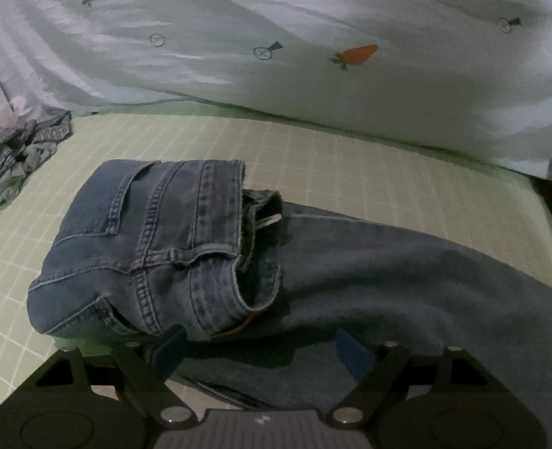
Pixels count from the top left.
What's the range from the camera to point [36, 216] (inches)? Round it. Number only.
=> 13
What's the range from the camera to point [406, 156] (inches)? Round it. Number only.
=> 18
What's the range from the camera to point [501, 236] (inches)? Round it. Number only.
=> 14
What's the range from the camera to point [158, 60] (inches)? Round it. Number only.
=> 17
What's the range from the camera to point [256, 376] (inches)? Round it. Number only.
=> 8
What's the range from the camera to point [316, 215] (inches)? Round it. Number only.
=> 13
